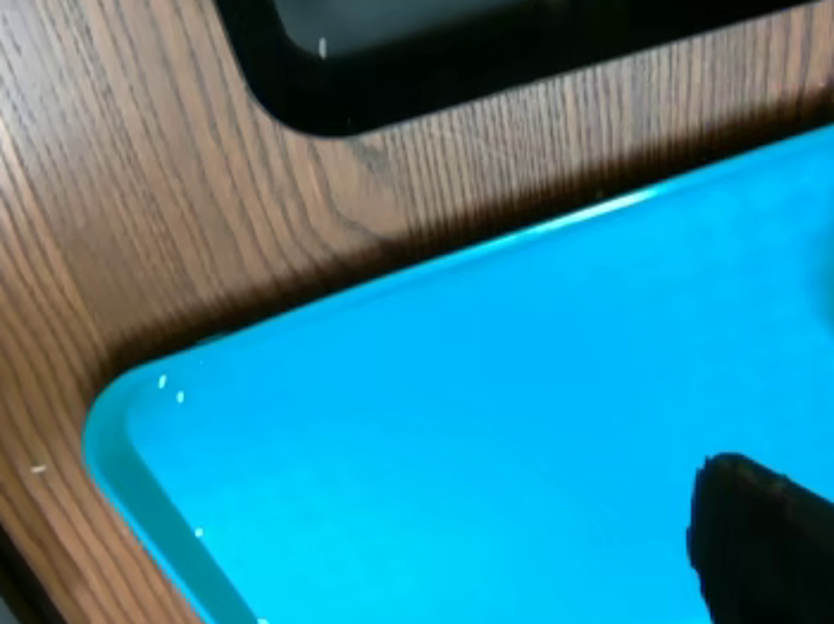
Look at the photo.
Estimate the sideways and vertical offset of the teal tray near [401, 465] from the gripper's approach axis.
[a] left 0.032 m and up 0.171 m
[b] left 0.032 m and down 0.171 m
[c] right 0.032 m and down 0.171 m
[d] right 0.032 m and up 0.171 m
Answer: [c]
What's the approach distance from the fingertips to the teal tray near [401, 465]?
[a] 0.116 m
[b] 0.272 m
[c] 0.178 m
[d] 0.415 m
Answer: [c]
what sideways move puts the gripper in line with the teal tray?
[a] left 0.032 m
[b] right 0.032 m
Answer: [b]
